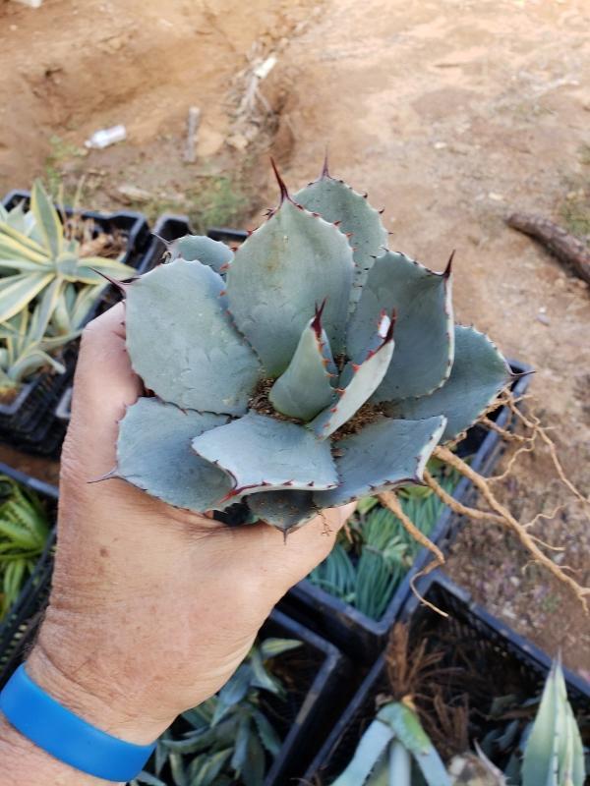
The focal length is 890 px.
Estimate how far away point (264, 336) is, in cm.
43.1
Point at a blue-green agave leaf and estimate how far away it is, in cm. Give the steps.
Position in the image: (290, 283)
Edges: (266, 371), (308, 212)
Span in pixels = sqrt((308 - 266)^2 + (371 - 212)^2) = 164 px
Actual span ≈ 7.8 cm
Distance from the camera = focal length * actual span / span in pixels = 890 * 7.8 / 164 = 42.3 cm
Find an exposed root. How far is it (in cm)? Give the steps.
Position in the image: (419, 538)
Edges: (391, 491), (445, 616)
Span in pixels = sqrt((445 - 391)^2 + (616 - 491)^2) = 136 px
Actual span ≈ 7.7 cm
Distance from the camera = focal length * actual span / span in pixels = 890 * 7.7 / 136 = 50.4 cm
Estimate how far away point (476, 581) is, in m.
0.708
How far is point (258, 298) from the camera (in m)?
0.424
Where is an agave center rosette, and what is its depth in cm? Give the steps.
Position in the image: (297, 364)
Edges: (126, 414), (471, 328)
Span in pixels = sqrt((471 - 126)^2 + (414 - 328)^2) = 356 px
Actual span ≈ 16.5 cm
Distance from the camera = focal length * actual span / span in pixels = 890 * 16.5 / 356 = 41.2 cm
